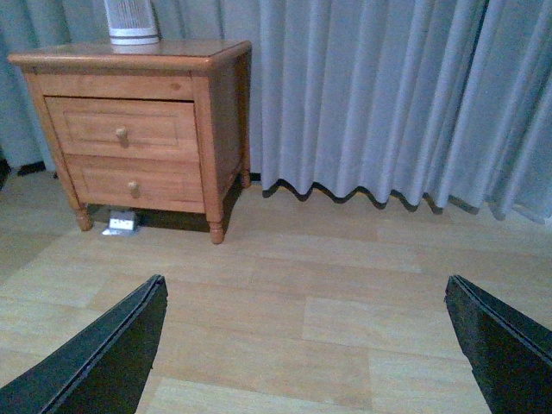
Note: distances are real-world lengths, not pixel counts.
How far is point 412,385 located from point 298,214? 25.0 inches.
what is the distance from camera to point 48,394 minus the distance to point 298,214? -43.3 inches.
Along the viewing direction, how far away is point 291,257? 38.3 inches.
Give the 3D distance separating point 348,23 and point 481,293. 37.8 inches.
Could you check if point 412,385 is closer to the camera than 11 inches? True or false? False.
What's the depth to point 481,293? 3.5 inches.
